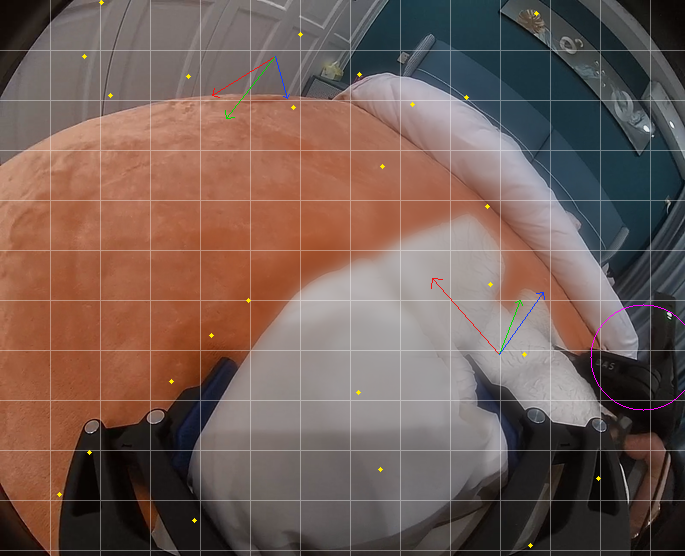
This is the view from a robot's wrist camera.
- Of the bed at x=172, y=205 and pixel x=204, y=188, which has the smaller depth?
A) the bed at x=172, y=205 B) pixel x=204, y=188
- A
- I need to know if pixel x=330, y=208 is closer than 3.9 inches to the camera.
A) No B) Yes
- A
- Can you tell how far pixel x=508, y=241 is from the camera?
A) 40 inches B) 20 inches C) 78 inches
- B
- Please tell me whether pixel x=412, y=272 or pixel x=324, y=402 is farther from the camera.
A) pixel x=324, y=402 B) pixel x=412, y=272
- B
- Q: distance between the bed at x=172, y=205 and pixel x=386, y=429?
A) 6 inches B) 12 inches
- A
